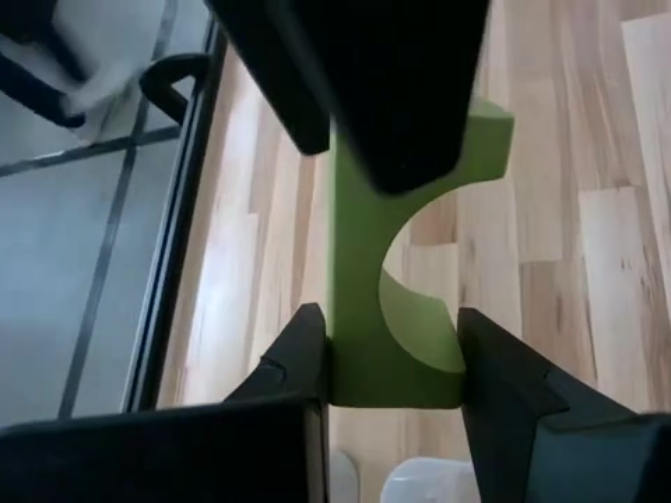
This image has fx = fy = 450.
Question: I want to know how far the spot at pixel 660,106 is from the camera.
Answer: 306 mm, roughly.

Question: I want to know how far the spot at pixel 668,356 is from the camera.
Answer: 256 mm, roughly.

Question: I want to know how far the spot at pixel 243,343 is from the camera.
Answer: 403 mm, roughly.

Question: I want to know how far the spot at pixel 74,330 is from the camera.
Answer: 1865 mm, roughly.

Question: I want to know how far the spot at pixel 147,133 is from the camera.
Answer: 2087 mm, roughly.

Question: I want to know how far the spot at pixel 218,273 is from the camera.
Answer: 444 mm, roughly.

